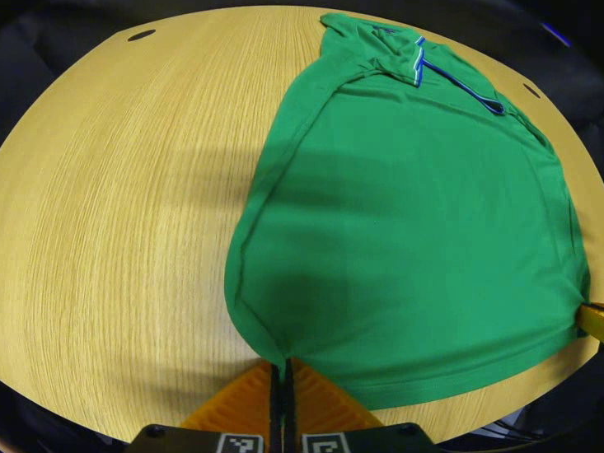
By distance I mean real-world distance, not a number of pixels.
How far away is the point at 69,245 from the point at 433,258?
0.952 feet

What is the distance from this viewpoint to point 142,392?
125 mm

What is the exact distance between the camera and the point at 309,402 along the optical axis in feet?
0.304

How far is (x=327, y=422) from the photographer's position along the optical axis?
0.077 m

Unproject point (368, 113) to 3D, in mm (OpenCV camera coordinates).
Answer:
(62, -120, 219)

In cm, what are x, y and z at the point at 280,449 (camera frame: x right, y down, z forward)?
(-0.6, 8.7, 6.0)

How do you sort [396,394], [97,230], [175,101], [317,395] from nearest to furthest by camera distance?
[317,395], [396,394], [97,230], [175,101]

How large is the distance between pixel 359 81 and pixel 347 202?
0.168m

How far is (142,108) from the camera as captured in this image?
8.25 inches

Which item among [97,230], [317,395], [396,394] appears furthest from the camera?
[97,230]

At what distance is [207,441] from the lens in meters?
0.054

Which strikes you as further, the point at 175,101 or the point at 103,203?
the point at 175,101

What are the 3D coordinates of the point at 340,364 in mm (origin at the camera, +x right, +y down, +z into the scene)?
(26, 95, 141)

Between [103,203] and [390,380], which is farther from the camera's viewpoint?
[103,203]

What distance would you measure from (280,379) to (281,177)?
0.491 ft

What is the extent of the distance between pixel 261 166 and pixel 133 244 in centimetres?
11.3

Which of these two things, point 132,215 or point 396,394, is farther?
point 132,215

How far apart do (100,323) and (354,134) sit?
26.2cm

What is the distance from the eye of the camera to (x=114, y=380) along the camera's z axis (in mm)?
125

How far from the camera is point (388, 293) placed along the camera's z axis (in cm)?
15.8

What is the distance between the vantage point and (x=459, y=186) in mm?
197

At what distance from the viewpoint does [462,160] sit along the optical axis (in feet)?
0.683

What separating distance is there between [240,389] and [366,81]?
315mm
